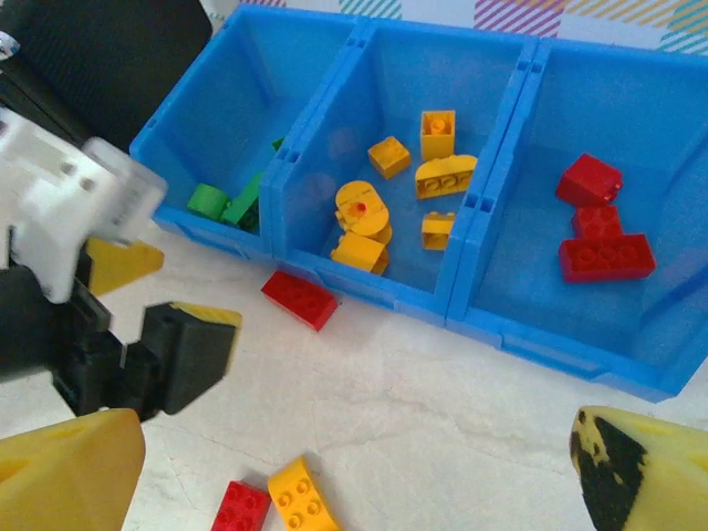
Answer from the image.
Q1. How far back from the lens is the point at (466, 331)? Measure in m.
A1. 0.333 m.

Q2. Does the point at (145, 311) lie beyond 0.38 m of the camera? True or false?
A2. False.

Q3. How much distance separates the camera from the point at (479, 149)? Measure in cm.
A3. 44.4 cm.

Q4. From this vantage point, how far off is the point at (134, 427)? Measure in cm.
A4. 9.2 cm.

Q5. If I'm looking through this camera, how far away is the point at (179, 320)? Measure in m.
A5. 0.218 m.

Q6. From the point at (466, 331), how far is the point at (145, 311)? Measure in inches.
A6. 8.9 in.

